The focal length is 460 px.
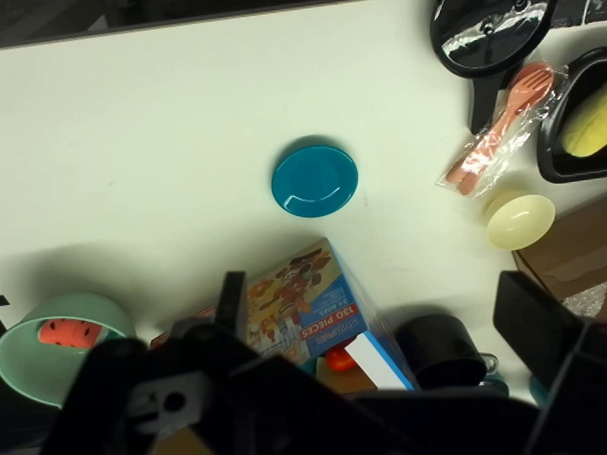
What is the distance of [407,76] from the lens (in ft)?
1.603

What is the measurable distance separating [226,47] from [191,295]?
0.328 m

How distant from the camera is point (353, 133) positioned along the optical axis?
1.697ft

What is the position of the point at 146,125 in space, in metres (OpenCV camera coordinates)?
(-0.163, -0.106, 0.474)

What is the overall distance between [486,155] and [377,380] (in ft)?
0.932

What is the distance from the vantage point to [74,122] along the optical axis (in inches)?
18.14

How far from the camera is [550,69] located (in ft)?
1.575

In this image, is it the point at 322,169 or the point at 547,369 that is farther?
the point at 322,169

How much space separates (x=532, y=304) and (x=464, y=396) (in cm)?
5.5

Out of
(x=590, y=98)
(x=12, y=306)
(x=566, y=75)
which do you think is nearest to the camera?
(x=566, y=75)

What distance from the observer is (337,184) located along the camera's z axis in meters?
0.543

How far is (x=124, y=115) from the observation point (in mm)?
465

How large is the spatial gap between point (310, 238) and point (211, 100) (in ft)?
0.710

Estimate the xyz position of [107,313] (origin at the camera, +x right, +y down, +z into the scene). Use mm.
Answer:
(-231, 101, 534)

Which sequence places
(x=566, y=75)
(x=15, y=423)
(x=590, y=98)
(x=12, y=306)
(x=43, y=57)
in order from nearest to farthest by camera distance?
(x=43, y=57)
(x=566, y=75)
(x=590, y=98)
(x=12, y=306)
(x=15, y=423)

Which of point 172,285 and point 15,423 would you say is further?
point 15,423

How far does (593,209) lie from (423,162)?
0.796 feet

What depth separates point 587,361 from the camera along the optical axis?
0.099 m

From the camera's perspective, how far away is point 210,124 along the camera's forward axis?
48.5 cm

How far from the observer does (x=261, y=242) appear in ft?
1.918

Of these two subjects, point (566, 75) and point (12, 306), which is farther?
point (12, 306)

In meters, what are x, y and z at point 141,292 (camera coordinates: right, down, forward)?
(-0.214, 0.087, 0.604)

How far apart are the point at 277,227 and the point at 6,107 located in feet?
1.035
